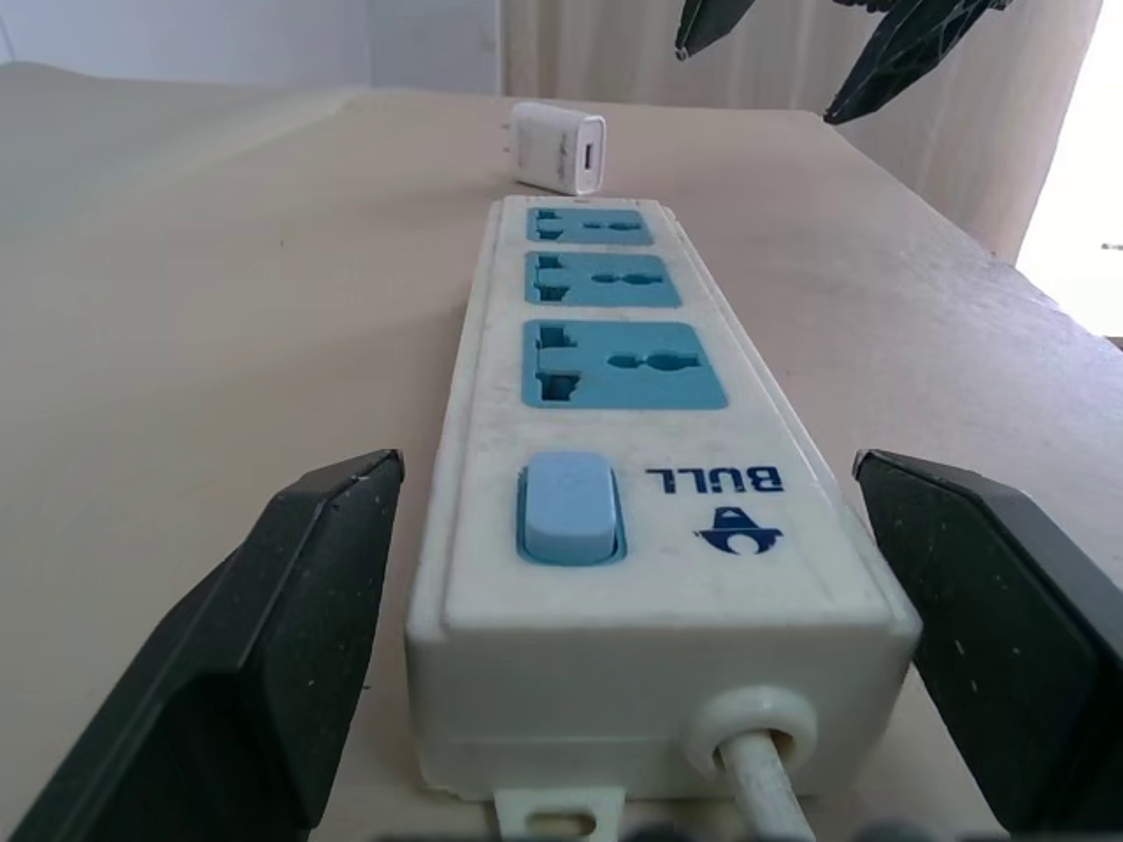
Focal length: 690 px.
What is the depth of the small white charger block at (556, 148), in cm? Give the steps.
True size ≈ 4.7 cm
Opposite edges: (513, 141), (605, 157)
Apparent size = sqrt((605 - 513)^2 + (157 - 141)^2) = 93 px
Distance = focal length * true size / apparent size = 690 * 4.7 / 93 = 34.9 cm
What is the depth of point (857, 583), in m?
0.08
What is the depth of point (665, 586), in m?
0.08
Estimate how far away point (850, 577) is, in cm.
7.7
